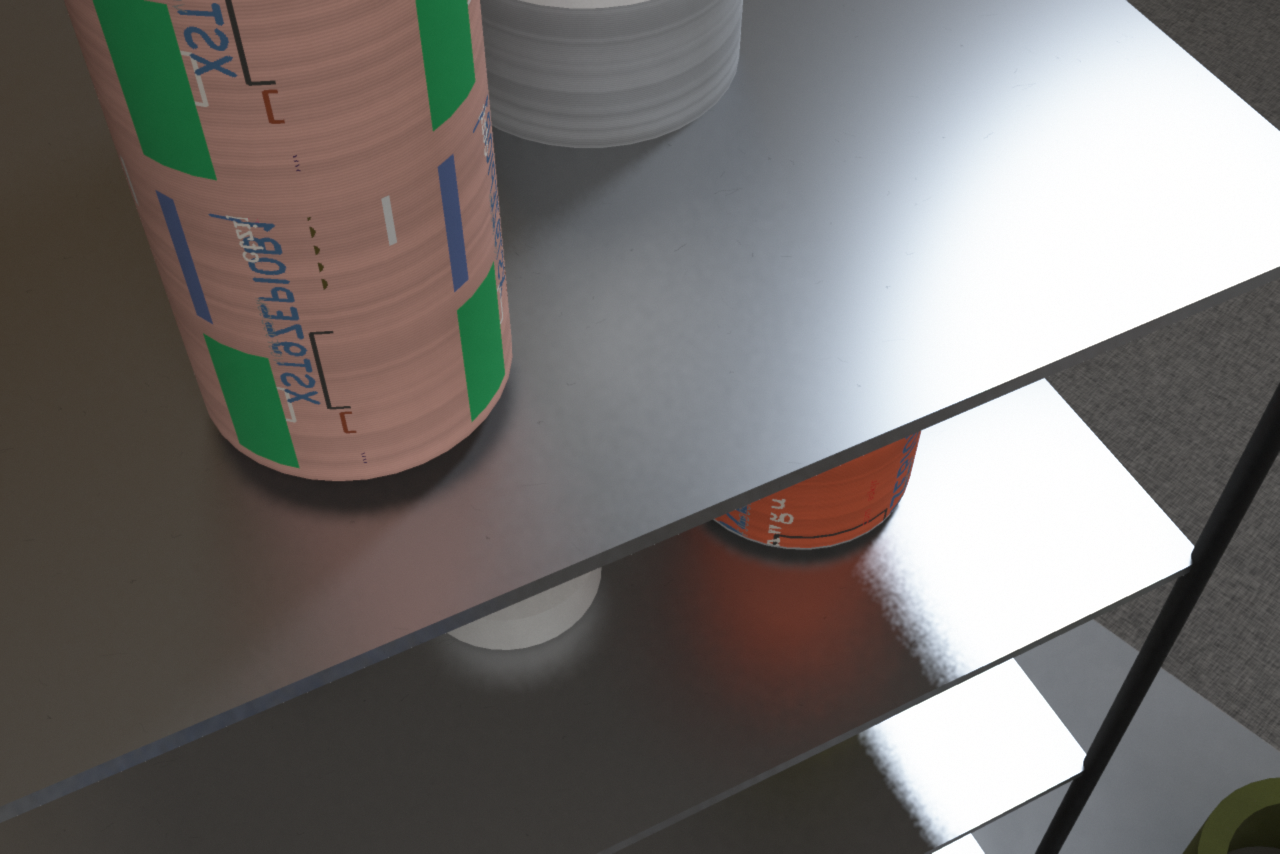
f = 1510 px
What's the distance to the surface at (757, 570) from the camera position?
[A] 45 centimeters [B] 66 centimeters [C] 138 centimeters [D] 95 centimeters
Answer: A
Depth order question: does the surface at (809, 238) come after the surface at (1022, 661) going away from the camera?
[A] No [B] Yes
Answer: A
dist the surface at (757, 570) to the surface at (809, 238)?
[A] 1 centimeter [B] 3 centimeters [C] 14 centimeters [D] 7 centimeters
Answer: C
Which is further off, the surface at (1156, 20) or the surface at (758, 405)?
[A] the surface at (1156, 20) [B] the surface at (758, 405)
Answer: A
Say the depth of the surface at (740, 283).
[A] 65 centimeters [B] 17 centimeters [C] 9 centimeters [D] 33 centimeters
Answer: D
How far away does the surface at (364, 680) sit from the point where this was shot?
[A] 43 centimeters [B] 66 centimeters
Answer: A
